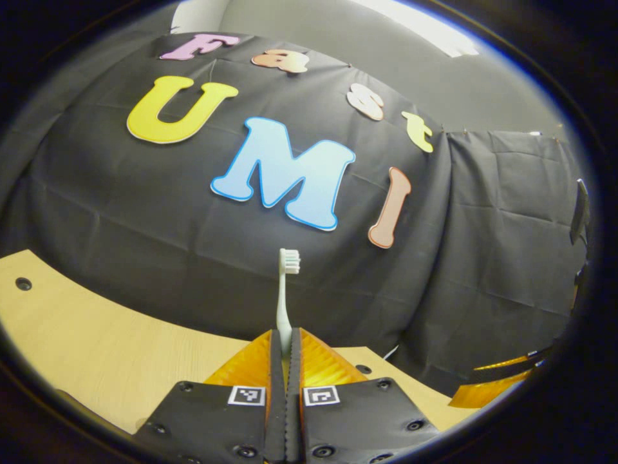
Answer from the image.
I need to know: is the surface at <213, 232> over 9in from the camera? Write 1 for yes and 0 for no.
1
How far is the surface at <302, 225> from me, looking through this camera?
0.616m or so.
